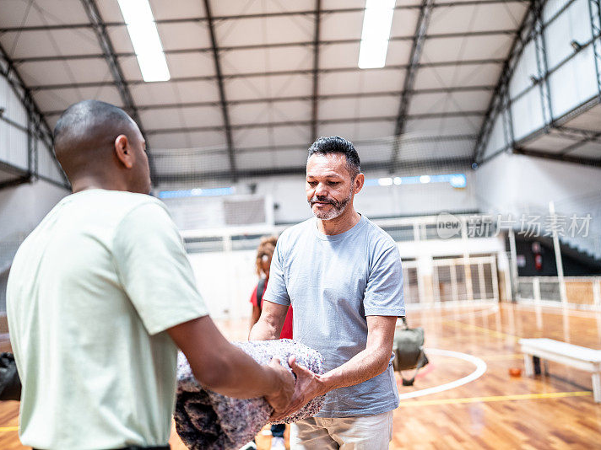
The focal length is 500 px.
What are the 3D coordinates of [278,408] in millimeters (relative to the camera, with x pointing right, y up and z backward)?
(-54, -441, -1194)

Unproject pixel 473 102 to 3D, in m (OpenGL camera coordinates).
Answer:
(7.01, 4.97, -20.34)

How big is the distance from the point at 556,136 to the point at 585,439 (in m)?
16.1

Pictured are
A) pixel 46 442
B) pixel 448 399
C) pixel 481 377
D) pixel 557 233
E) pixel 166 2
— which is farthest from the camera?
pixel 557 233

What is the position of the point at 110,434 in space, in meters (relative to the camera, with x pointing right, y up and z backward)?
(-0.34, -0.37, -0.87)

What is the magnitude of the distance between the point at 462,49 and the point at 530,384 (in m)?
15.0

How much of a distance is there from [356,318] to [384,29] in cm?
1683

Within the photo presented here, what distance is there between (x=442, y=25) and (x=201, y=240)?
1238cm

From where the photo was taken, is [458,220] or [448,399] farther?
[458,220]

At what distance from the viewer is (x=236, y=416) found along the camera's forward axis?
42.3 inches

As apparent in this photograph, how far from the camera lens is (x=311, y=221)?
2006mm

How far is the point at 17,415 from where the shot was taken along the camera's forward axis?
18.7 ft

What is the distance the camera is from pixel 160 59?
675 inches

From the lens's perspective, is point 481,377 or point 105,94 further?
point 105,94

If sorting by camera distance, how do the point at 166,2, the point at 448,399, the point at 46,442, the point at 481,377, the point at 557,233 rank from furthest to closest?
the point at 557,233 > the point at 166,2 > the point at 481,377 > the point at 448,399 > the point at 46,442

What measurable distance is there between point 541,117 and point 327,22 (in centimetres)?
810

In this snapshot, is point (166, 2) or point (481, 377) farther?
point (166, 2)

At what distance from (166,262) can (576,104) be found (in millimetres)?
17202

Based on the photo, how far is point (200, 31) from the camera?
645 inches

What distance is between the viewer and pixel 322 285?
1772 mm

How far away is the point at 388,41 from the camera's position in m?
17.4

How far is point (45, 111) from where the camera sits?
18.8 m

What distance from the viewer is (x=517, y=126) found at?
1915 centimetres
